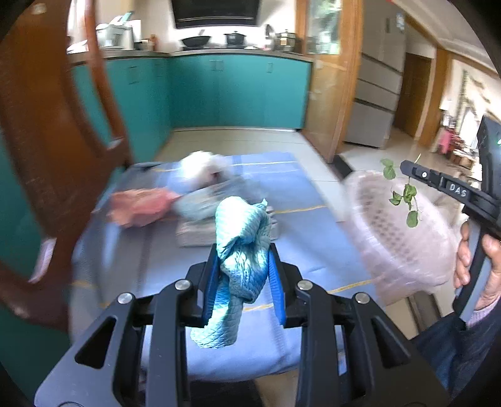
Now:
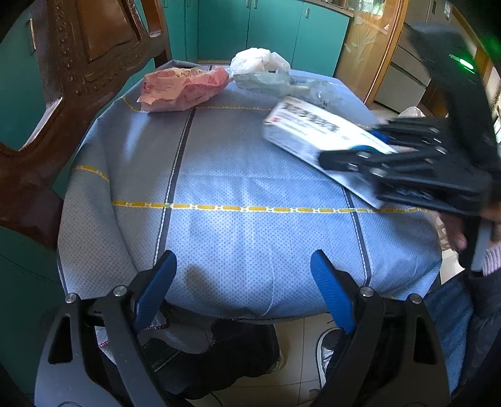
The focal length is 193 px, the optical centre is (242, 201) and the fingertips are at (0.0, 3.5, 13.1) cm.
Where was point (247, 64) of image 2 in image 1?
[193, 172]
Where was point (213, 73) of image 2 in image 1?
[157, 197]
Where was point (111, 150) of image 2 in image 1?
[95, 262]
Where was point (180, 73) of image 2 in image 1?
[132, 196]
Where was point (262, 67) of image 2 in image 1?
[206, 173]
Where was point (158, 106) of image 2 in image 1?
[122, 224]
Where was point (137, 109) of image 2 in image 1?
[110, 220]
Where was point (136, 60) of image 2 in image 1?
[101, 180]
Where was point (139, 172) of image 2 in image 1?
[116, 282]
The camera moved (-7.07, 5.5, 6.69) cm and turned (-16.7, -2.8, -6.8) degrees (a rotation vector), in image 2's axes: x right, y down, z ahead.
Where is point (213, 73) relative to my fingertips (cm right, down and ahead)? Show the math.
Same point in image 1: (157, 197)
Lens distortion: too large to triangulate
Estimated depth ≈ 18.9 cm
Right of the camera ≈ -3.4 cm
Down from the camera ≈ -15.1 cm
Offset = (right, down, depth) - fingertips = (-3.4, -15.1, 18.9) - (0.0, 3.5, 13.1) = (-3.4, -18.6, 5.8) cm
Would the fingertips close on that exact spot? no
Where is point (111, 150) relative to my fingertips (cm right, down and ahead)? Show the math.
Same point in image 1: (95, 262)
Lens distortion: too large to triangulate
Estimated depth ≈ 17.9 cm
Right of the camera ≈ -15.0 cm
Down from the camera ≈ -5.9 cm
Offset = (right, down, depth) - fingertips = (-15.0, -5.9, 17.9) - (0.0, 3.5, 13.1) = (-15.0, -9.4, 4.8) cm
Would the fingertips close on that exact spot? no
